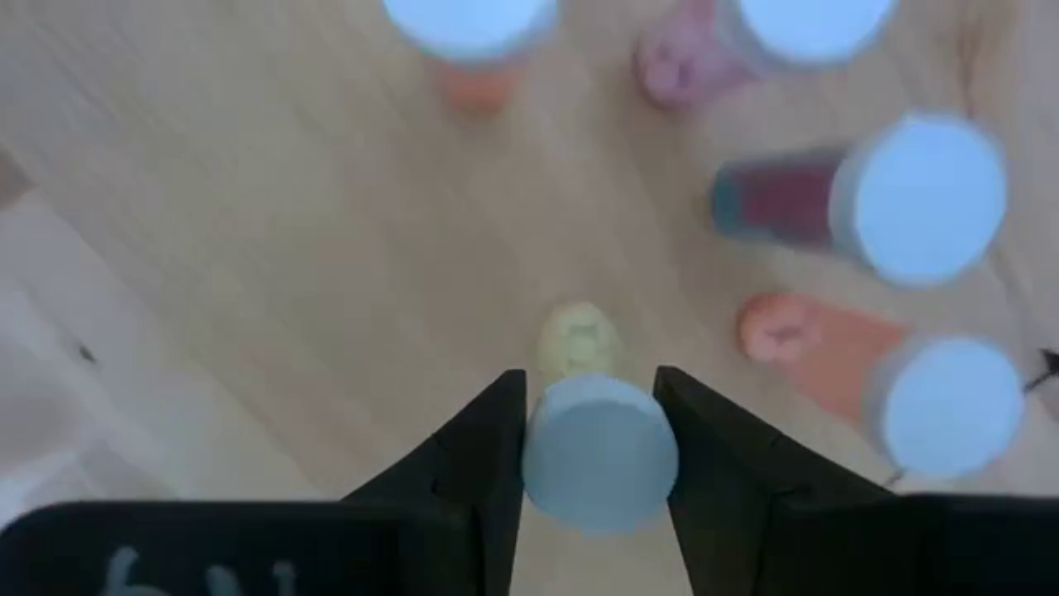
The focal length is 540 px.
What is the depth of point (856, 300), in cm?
15.7
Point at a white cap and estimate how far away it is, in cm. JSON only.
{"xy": [601, 441], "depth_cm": 8.5}
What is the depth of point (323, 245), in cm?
14.1
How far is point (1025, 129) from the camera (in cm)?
19.2
